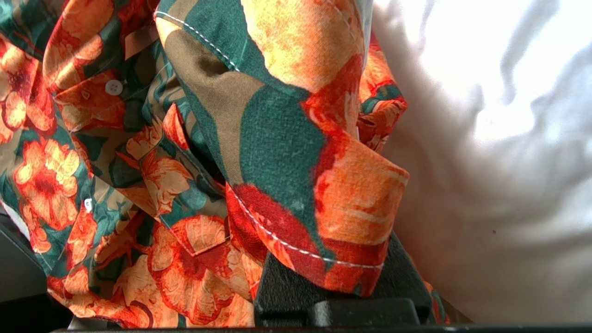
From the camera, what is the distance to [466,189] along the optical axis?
19.5 centimetres

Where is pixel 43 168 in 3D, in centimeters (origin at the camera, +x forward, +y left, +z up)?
(32.7, 28.2, -0.2)

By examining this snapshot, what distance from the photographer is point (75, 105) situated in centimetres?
22.4

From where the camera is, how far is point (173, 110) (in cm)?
19.2

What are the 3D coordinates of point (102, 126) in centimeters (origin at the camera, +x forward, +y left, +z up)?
(23.8, 15.6, 3.2)

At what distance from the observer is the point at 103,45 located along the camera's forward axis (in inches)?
8.49

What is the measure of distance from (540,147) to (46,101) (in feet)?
1.450

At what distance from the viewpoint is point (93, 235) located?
28.6cm

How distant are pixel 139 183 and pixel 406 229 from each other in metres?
0.226

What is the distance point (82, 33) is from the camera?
8.38 inches

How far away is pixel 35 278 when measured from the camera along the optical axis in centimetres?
33.7

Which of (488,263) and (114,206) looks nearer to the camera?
(488,263)

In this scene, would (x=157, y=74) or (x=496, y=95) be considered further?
(x=157, y=74)

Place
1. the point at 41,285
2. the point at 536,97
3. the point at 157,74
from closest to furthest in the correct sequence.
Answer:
the point at 536,97 → the point at 157,74 → the point at 41,285

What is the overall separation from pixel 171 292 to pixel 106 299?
7.9cm

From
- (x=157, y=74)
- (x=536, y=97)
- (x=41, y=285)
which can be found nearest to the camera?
(x=536, y=97)

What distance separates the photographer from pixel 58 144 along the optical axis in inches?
12.54

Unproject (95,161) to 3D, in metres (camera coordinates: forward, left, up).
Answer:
(0.245, 0.167, 0.004)

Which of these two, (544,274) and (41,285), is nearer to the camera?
(544,274)

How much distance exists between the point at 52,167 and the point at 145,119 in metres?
0.165

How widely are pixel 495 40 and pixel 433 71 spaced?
0.128 feet

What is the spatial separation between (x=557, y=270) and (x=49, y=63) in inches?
14.68

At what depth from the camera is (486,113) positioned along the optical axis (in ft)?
0.618
